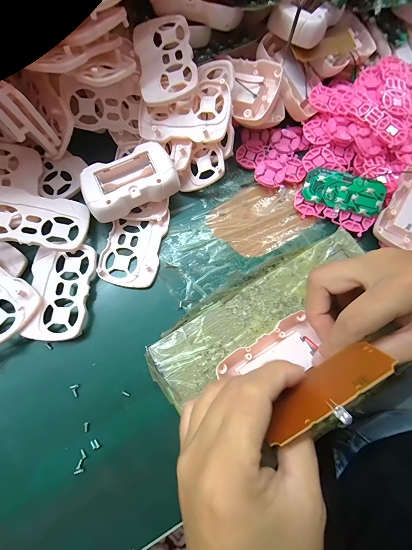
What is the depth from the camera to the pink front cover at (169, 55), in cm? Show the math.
Opposite edges: (157, 17), (171, 103)
Real span across the view: about 8.2 cm
Span in pixels = sqrt((171 - 157)^2 + (103 - 17)^2) = 87 px
Focal length: about 260 px
Depth = focal length * real span / span in pixels = 260 * 8.2 / 87 = 24.5 cm
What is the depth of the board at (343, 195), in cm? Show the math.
Opposite edges: (304, 182), (384, 202)
Real span across the view: about 8.2 cm
Span in pixels = sqrt((384 - 304)^2 + (202 - 182)^2) = 82 px
Depth = focal length * real span / span in pixels = 260 * 8.2 / 82 = 26.0 cm
